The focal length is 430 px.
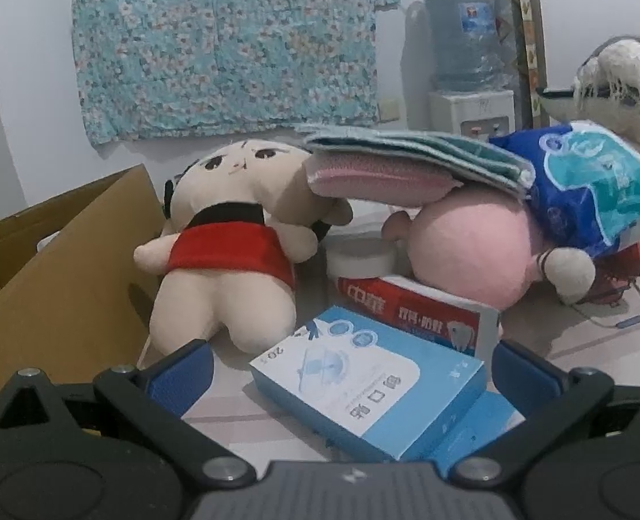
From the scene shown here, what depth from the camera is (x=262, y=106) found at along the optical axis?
1.677 m

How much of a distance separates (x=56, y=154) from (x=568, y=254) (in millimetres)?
1786

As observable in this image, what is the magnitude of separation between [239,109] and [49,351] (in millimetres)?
1618

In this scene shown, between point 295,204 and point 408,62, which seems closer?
point 295,204

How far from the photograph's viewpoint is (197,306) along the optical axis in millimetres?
292

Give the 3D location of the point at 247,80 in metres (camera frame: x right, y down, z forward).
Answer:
(-0.302, -0.714, 1.626)

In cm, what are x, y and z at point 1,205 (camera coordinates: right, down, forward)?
(-122.6, -18.6, 131.8)

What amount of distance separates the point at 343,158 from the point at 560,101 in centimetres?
43.7

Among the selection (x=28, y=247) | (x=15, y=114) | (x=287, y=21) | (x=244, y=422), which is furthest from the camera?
(x=287, y=21)

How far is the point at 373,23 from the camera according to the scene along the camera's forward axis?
151.8cm

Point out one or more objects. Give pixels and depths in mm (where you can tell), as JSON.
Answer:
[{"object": "open cardboard box", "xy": [4, 288]}, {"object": "pink plush", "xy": [469, 247], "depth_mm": 254}, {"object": "blue wet-wipe pack", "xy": [597, 191], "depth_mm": 251}, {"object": "white jar", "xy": [361, 257]}, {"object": "red toothpaste box", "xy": [418, 311], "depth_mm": 254}, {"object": "blue mask box", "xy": [366, 391], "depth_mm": 208}]

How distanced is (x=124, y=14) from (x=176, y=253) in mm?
1699

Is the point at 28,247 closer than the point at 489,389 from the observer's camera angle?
No

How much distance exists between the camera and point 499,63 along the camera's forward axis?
1419 mm

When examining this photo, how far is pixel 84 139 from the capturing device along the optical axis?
1642 mm

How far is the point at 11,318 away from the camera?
18.7 centimetres

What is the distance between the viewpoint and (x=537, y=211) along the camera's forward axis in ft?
0.913

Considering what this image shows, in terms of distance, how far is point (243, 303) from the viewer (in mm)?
277
